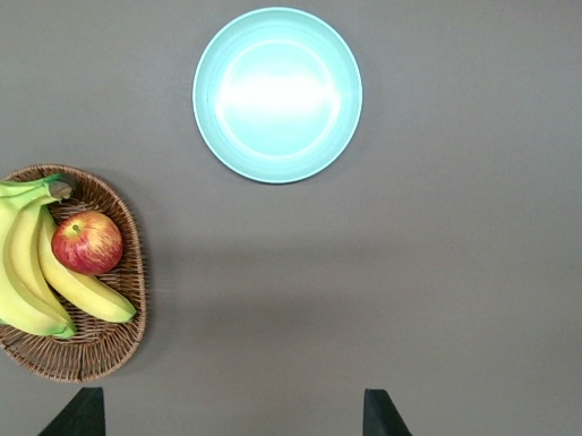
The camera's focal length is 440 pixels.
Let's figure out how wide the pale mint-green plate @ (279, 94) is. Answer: ~199 mm
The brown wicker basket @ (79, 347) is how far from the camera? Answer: ~575 mm
